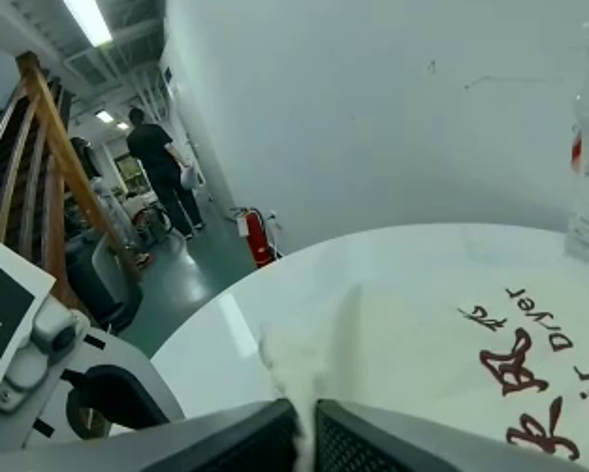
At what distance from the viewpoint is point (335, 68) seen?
0.59m

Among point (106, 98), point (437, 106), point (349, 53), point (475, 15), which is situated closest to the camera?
point (475, 15)

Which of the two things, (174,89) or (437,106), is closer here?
(437,106)

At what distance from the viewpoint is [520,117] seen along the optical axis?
291 mm

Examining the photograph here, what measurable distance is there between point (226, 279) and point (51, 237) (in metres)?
1.24

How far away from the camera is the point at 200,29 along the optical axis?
4.503ft

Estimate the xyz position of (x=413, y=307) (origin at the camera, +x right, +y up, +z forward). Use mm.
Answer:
(118, -70, 262)

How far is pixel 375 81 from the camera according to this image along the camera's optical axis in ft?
1.65

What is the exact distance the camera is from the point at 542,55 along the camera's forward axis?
23.1 cm

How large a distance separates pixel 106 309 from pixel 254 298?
2.02 metres

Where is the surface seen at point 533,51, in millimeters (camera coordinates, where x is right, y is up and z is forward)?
(270, 221, 239)

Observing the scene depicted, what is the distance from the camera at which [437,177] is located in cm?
46.8

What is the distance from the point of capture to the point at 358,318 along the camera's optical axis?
10.77 inches

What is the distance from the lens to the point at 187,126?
117.58 inches

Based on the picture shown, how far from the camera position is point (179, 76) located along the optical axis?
2419 mm

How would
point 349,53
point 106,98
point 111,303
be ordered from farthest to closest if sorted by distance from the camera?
1. point 106,98
2. point 111,303
3. point 349,53

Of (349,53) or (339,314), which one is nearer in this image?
(339,314)

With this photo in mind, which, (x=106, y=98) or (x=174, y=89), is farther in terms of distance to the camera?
(x=106, y=98)

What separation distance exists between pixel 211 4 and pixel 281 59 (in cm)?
66.2

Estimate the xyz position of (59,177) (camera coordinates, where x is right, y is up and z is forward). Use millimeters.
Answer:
(-1923, 509, 1977)

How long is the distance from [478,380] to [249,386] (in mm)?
198

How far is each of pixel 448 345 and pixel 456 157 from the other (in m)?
0.33

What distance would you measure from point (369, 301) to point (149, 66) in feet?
13.87
